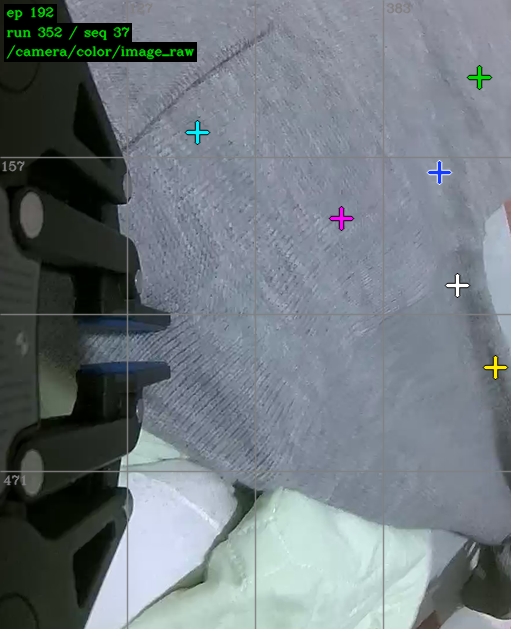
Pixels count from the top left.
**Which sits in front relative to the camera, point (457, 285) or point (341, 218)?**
Point (341, 218).

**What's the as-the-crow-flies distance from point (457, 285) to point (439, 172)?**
Roughly 74mm.

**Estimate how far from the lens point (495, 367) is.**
Roughly 290mm.

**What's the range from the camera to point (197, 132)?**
Roughly 168mm.

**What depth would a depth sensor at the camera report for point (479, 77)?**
Roughly 245mm.

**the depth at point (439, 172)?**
Roughly 240mm.

